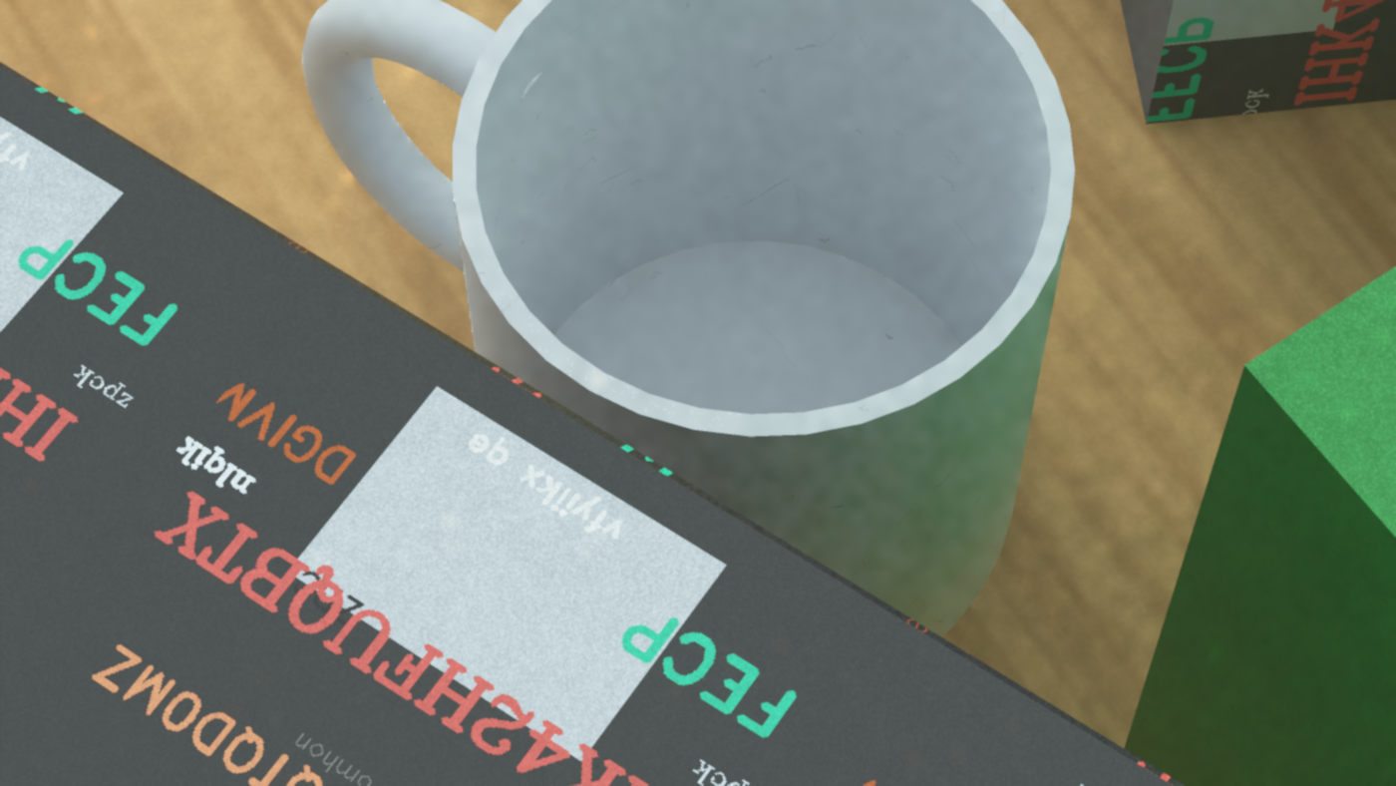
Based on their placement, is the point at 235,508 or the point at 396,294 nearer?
the point at 235,508

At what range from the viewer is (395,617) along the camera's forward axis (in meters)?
0.250

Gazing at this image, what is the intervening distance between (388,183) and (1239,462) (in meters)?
0.190

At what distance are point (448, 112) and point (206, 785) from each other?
28.3 cm

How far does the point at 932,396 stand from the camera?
395mm

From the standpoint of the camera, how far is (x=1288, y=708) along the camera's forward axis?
339mm

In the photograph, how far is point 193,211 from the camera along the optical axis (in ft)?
0.876

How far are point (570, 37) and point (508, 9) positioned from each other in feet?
0.314

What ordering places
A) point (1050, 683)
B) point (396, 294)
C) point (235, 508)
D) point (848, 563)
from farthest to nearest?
point (396, 294), point (1050, 683), point (848, 563), point (235, 508)

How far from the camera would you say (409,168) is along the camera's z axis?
1.558 ft

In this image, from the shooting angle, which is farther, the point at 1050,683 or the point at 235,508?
the point at 1050,683

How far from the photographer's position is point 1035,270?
0.402 meters

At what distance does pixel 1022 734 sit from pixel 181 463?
0.229ft

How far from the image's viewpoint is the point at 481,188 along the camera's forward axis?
16.53 inches

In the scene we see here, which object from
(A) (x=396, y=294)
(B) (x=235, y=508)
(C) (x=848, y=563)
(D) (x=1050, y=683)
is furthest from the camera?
(A) (x=396, y=294)

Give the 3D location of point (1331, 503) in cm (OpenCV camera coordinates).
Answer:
(6.0, 1.0, 30.3)

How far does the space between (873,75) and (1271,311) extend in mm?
86

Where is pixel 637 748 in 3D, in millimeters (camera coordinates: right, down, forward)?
(-5, 27, 245)

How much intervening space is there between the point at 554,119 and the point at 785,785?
214 millimetres

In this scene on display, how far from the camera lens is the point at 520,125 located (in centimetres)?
43.4

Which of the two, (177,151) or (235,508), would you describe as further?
(177,151)

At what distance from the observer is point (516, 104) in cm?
42.9

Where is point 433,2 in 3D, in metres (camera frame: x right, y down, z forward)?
(-0.036, -0.053, 0.435)
